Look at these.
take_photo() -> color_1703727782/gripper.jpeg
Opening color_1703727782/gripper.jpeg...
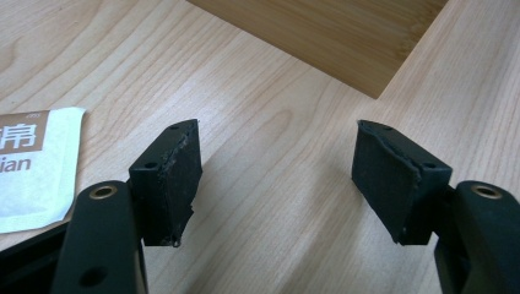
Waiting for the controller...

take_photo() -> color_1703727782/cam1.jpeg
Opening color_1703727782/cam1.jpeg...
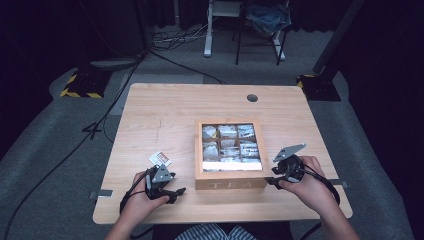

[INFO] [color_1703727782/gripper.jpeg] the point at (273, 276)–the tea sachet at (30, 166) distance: 10.1 centimeters
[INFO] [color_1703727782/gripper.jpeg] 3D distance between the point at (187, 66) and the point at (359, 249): 10.8 centimeters
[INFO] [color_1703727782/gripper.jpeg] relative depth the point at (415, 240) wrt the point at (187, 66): -5.8 centimeters
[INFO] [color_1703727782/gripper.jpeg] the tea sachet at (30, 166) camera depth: 10.3 centimeters
